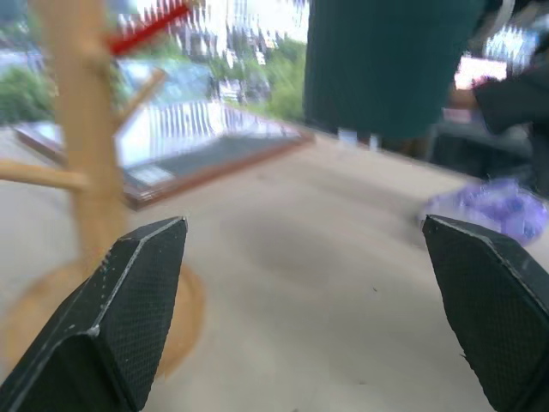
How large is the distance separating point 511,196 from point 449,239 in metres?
0.370

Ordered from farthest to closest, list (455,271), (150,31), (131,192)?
1. (131,192)
2. (150,31)
3. (455,271)

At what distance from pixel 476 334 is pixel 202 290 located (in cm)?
20.3

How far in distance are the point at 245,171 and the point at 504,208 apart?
319mm

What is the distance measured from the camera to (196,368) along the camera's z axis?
0.199m

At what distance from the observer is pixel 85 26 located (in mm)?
137

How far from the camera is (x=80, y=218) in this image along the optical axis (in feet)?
0.599

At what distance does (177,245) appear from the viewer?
0.096 meters

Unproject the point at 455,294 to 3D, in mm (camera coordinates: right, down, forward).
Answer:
(44, 21, 82)

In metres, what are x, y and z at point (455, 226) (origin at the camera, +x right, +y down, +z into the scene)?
(0.047, 0.005, 0.087)

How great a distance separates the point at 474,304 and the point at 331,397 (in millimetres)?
147

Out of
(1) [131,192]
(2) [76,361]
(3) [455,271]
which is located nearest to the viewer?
(2) [76,361]

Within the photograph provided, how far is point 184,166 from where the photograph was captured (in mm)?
438

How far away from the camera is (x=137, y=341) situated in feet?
0.223

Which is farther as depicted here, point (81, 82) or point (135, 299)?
point (81, 82)

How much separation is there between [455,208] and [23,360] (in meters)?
0.389

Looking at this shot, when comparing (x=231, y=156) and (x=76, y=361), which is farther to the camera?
(x=231, y=156)

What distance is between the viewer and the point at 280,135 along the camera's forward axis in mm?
600

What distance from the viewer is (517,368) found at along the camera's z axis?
0.201ft

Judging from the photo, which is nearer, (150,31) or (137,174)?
(150,31)

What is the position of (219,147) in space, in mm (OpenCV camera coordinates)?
(-83, -91, 511)

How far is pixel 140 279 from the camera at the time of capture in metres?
0.070

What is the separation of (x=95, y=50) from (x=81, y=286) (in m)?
0.118
